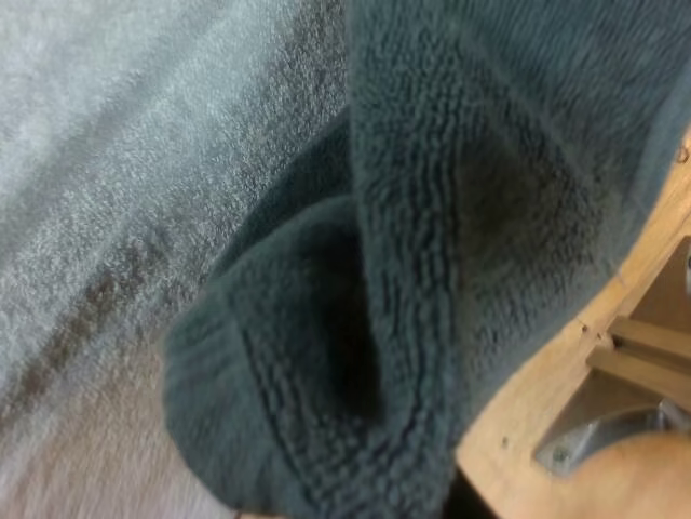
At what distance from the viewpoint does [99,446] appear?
28.6 cm

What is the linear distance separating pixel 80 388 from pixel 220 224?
91 millimetres

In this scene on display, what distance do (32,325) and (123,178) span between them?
71 millimetres

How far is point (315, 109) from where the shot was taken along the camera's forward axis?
0.932 feet

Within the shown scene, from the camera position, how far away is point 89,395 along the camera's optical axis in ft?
0.925

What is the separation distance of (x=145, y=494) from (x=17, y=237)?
0.123m

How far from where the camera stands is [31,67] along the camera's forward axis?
25.9cm

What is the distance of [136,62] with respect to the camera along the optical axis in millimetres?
267

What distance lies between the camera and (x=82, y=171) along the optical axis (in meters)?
0.269

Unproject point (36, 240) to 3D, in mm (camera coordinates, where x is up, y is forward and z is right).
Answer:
(13, 269, -131)

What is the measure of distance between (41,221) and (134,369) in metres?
0.072

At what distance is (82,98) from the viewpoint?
0.869 feet

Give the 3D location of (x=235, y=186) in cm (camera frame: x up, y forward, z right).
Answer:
(3.6, 28.2, -5.3)

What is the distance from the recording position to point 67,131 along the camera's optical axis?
265 millimetres
